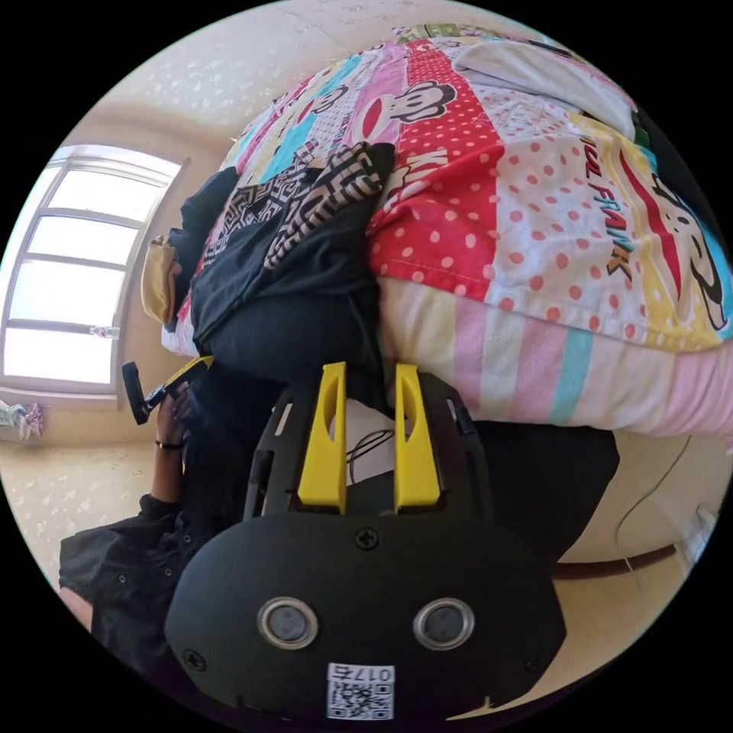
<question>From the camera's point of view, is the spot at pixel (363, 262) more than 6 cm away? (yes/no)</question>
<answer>yes</answer>
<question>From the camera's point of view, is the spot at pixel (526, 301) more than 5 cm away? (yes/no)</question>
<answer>yes</answer>
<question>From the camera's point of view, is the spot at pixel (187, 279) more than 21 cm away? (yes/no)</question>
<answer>yes</answer>
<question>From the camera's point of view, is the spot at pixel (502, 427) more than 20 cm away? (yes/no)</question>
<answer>no</answer>
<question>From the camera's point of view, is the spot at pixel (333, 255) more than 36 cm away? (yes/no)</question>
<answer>no</answer>
